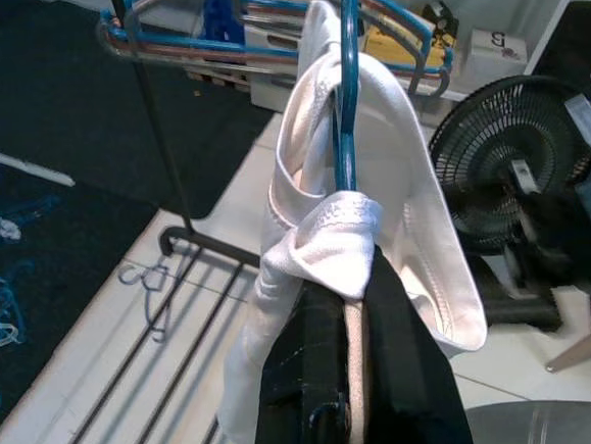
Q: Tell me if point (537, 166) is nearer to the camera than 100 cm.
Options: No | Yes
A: Yes
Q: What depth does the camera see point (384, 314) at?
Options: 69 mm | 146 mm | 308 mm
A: 69 mm
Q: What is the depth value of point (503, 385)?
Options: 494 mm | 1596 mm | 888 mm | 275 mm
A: 888 mm
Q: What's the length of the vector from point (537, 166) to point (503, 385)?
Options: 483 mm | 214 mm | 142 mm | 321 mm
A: 483 mm
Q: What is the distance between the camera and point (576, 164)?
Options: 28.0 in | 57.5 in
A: 28.0 in
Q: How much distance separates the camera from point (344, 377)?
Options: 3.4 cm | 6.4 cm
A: 6.4 cm
